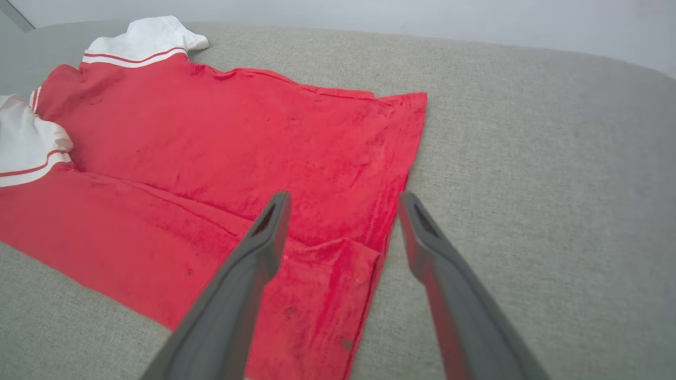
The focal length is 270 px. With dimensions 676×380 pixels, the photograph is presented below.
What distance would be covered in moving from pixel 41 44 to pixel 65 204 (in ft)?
1.413

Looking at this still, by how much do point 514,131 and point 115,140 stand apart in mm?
371

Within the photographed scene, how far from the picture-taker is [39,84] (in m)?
0.343

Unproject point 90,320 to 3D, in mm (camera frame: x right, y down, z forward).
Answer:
(-178, 94, 190)

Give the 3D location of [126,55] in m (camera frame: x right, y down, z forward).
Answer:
(-0.270, -0.171, 0.335)

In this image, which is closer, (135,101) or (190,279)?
(190,279)

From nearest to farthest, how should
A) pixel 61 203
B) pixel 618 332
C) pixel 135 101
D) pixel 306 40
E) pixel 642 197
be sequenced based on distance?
pixel 618 332 → pixel 642 197 → pixel 61 203 → pixel 135 101 → pixel 306 40

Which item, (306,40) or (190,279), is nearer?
(190,279)

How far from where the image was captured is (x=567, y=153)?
0.213 metres

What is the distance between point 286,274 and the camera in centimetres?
18.2

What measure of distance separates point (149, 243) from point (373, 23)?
1.646 ft

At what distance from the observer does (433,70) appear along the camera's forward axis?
278mm

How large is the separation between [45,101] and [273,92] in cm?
27.7

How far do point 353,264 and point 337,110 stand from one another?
14.4cm

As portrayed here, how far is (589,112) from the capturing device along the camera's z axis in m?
0.234

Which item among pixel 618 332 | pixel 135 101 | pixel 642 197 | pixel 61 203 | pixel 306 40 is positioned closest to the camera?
pixel 618 332

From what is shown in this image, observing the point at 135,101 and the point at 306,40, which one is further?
the point at 306,40

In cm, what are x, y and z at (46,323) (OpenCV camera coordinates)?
(-21.8, 10.0, 19.3)

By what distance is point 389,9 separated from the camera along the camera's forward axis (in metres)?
0.467

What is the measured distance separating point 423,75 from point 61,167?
36.1cm

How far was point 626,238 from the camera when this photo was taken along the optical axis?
17.8 centimetres

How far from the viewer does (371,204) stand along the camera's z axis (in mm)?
200

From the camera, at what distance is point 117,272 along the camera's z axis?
19.7 centimetres
